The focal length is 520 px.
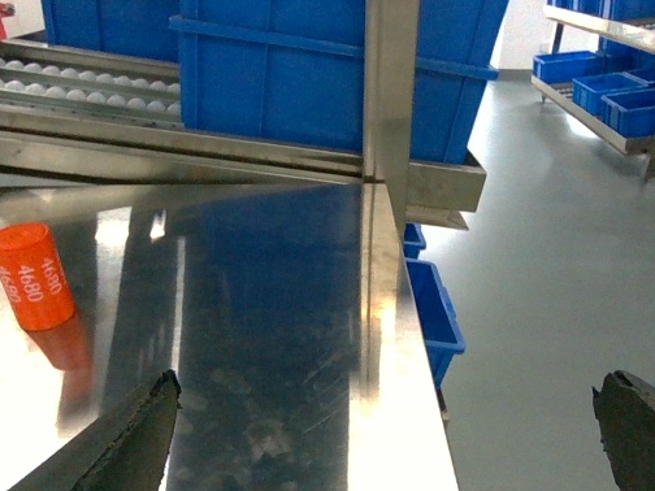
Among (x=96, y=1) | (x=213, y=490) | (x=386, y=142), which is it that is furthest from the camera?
(x=96, y=1)

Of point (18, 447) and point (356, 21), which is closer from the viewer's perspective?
point (18, 447)

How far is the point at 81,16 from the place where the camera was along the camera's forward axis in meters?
1.17

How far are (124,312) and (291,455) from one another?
9.09 inches

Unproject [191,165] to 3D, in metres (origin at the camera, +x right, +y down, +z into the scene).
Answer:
(-0.197, -0.115, 0.761)

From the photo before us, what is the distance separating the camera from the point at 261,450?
338 millimetres

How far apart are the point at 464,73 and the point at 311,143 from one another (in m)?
0.25

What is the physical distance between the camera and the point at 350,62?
2.523 feet

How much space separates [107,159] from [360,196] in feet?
1.21

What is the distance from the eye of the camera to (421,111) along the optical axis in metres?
0.80

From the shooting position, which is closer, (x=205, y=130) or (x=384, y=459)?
(x=384, y=459)

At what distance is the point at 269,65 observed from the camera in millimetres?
780

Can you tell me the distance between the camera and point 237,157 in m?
0.79

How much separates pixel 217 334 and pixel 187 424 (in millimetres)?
102

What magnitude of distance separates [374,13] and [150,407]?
2.150ft

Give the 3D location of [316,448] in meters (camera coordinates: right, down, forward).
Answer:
(-0.007, 0.136, 0.339)

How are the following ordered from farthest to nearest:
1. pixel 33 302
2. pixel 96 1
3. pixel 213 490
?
pixel 96 1
pixel 33 302
pixel 213 490

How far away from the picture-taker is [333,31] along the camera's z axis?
29.64 inches

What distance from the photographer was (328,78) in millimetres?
782

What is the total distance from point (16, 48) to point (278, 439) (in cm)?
116.6

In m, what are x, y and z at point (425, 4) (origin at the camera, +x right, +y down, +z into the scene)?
(0.136, -0.333, 0.727)

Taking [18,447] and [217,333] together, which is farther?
[217,333]

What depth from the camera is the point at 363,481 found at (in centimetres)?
31.6
